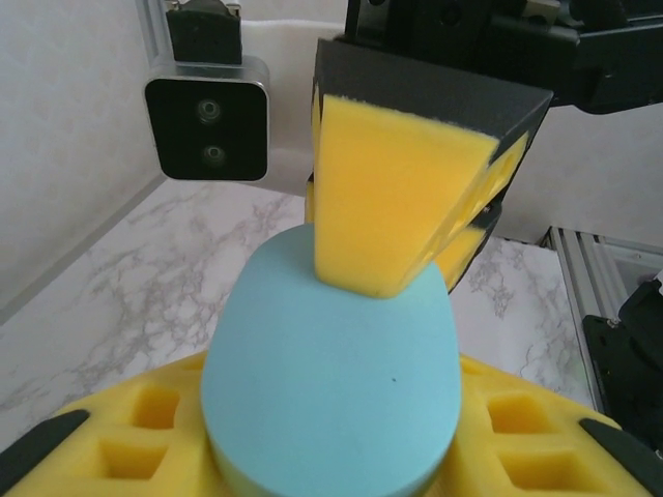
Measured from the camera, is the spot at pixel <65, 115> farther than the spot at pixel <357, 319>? Yep
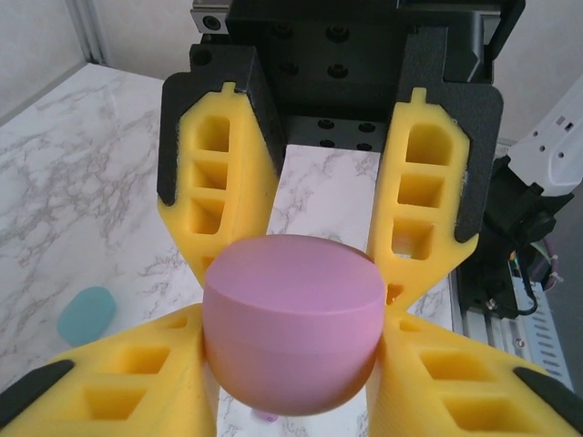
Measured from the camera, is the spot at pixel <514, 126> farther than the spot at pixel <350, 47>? Yep
